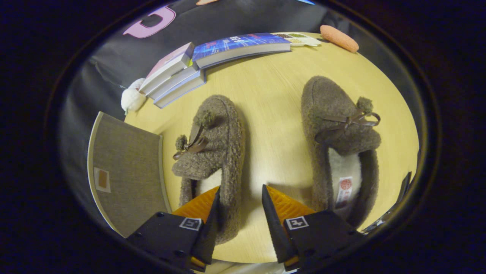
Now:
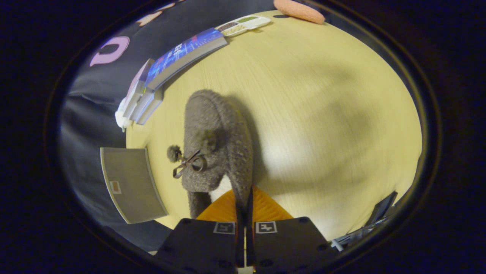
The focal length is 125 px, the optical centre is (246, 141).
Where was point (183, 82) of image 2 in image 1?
[244, 69]
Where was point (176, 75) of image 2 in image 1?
[228, 63]
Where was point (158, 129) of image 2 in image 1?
[195, 112]
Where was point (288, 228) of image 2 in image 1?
on the gripper
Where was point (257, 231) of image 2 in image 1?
on the gripper
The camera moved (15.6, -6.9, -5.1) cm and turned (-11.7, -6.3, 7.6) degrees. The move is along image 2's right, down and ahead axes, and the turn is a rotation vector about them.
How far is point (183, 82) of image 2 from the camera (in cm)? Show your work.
Same point in image 1: (244, 69)
Lens distortion: too large to triangulate
Depth ≈ 26.1 cm
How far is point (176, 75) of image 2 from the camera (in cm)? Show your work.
Same point in image 1: (228, 63)
Lens distortion: too large to triangulate
Depth ≈ 28.5 cm
